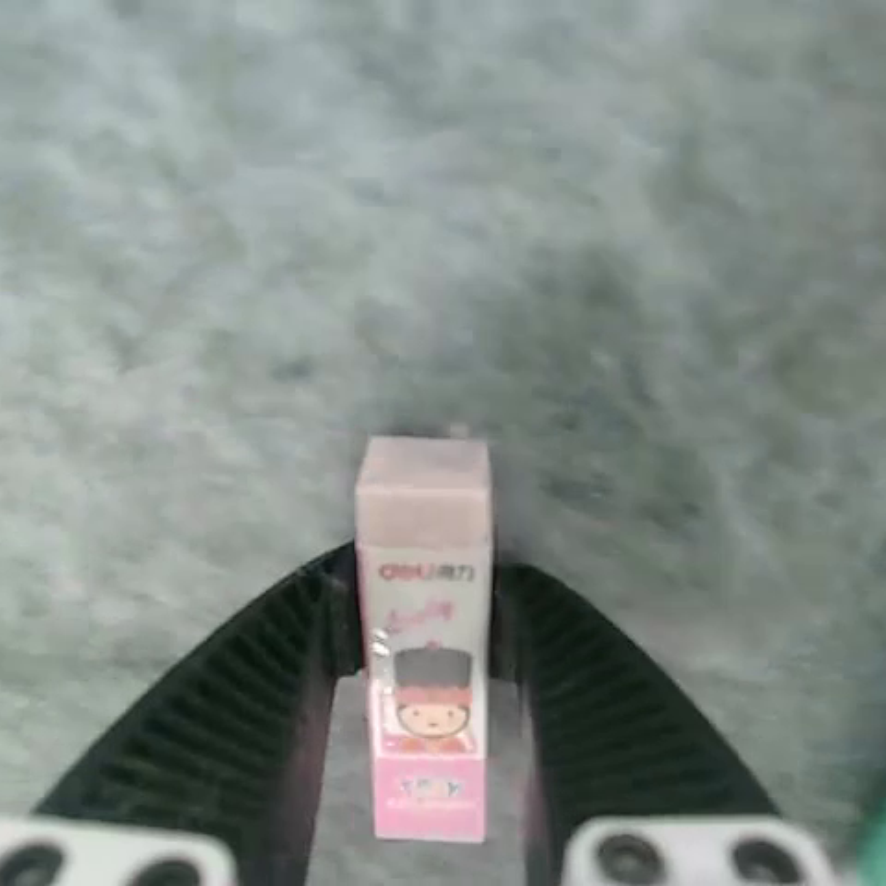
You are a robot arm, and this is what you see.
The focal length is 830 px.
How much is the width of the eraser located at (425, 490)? 0.7 inches
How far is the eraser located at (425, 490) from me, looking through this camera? 4.5 inches
